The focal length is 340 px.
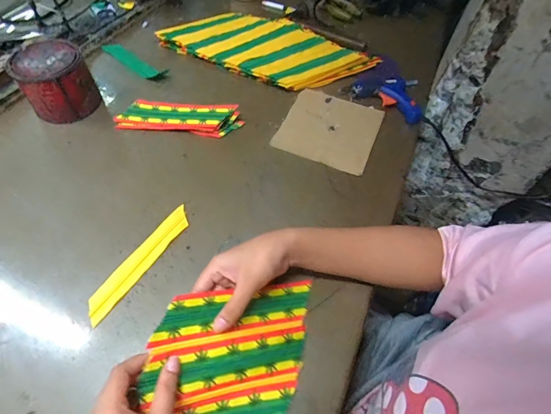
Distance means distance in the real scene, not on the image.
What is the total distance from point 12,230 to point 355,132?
525 mm

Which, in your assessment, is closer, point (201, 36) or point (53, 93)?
point (53, 93)

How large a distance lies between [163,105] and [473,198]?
59.9 cm

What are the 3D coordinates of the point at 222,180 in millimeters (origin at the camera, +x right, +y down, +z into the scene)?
(-81, -41, 531)

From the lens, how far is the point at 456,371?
26.8 centimetres

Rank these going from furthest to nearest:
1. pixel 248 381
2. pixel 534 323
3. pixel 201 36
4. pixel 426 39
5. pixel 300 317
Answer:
pixel 426 39, pixel 201 36, pixel 300 317, pixel 248 381, pixel 534 323

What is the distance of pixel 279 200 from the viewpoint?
0.510 m

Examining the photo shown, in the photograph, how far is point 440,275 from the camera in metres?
0.393

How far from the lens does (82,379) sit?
36.3 centimetres

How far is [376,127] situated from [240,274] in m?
0.373

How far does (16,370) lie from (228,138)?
0.404 metres

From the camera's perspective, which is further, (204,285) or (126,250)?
(126,250)

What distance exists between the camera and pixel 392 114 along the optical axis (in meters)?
0.609

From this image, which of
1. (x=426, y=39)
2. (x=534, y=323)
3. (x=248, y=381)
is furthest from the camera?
(x=426, y=39)

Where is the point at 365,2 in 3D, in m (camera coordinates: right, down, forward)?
(0.223, -0.509, 0.855)

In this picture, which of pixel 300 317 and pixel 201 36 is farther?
pixel 201 36

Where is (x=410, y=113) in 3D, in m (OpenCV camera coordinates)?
(0.235, -0.164, 0.599)

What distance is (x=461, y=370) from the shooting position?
0.869ft

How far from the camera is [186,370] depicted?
1.112 ft

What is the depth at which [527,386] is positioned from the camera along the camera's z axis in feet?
0.718

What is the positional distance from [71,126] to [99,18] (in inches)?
12.21

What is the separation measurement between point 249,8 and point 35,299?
2.525 feet

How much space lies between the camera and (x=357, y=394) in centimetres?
47.5
